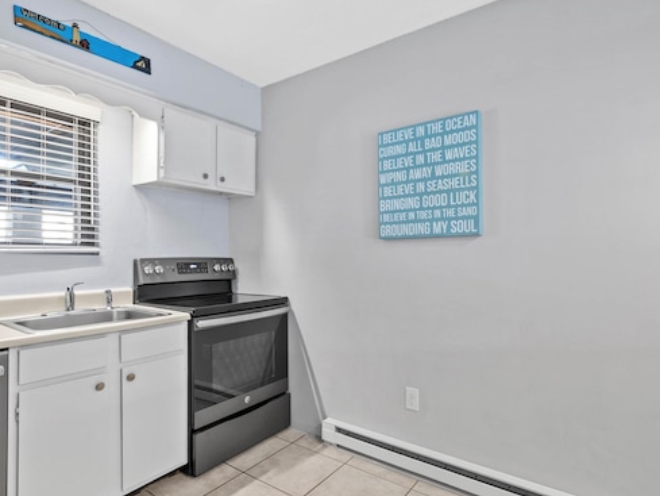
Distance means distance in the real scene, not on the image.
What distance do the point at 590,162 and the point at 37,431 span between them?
2.55 metres

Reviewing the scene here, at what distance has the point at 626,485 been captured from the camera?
163 centimetres

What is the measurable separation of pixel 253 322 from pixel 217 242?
0.88 meters

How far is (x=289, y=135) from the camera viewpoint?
2855mm

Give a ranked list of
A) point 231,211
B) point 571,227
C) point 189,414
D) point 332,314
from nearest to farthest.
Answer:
point 571,227, point 189,414, point 332,314, point 231,211

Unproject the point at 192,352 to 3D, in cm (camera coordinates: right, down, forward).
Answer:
(-75, 57, 220)

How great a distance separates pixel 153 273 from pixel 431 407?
6.17 feet

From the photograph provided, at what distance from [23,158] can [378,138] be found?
1910mm

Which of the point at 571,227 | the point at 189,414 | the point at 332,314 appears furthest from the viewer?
the point at 332,314

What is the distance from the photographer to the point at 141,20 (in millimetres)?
2236

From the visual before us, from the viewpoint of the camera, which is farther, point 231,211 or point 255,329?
point 231,211

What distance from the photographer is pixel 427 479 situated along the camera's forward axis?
2.12 metres

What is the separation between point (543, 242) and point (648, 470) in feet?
3.34

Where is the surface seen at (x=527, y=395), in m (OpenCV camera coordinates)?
(0.94, 0.70, 1.88)

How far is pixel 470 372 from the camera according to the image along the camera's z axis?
2049mm

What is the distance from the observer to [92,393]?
1781mm

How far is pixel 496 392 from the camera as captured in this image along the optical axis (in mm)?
1968

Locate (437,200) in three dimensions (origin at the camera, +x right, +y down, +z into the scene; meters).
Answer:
(0.57, -0.25, 2.15)

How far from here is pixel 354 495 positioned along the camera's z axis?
1997mm

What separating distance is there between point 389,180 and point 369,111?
1.51 ft

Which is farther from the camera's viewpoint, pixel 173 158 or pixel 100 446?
pixel 173 158

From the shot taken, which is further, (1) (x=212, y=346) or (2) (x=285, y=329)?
(2) (x=285, y=329)

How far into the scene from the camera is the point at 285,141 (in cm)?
288
